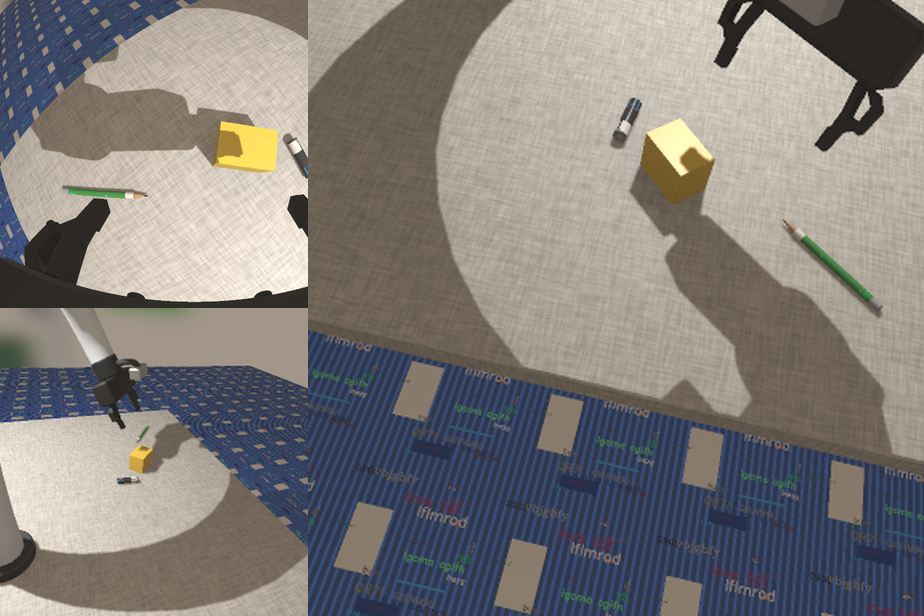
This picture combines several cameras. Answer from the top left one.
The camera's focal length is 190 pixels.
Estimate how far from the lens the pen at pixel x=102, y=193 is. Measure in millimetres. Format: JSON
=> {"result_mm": 230}
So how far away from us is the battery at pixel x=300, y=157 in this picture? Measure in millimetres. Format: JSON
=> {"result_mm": 174}
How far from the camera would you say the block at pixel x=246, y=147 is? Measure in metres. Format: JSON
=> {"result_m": 0.162}
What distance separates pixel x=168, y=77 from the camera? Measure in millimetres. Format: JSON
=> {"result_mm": 238}
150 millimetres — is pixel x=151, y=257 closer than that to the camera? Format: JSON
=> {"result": false}
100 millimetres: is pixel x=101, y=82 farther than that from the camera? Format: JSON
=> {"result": true}
